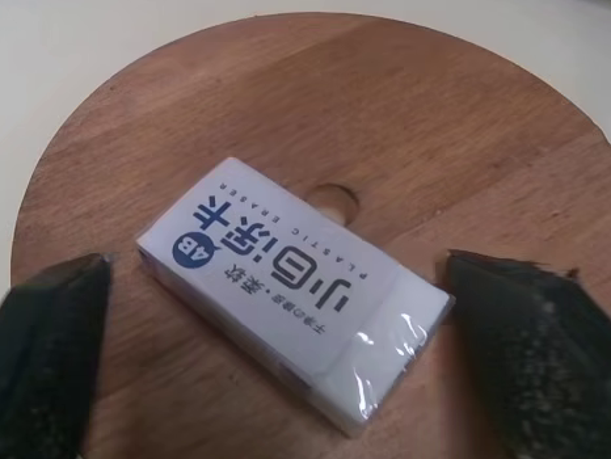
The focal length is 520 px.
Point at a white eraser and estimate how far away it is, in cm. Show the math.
Pixel: (295, 290)
Edges: (178, 201), (405, 370)
Apparent size = √((405 - 178)² + (370 - 201)²) = 283 px
Physical size ≈ 5.2 cm
Depth = focal length × physical size / apparent size = 520 × 5.2 / 283 = 9.6 cm
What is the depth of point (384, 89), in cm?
13.4
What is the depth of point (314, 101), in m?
0.134
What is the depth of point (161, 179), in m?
0.123
